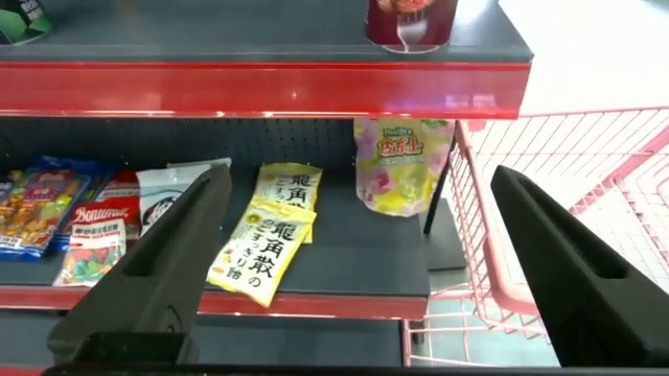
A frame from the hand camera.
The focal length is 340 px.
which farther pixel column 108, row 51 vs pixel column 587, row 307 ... pixel column 108, row 51
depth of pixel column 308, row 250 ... 24.1 in
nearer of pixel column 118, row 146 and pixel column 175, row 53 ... pixel column 175, row 53
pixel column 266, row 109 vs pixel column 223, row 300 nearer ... pixel column 266, row 109
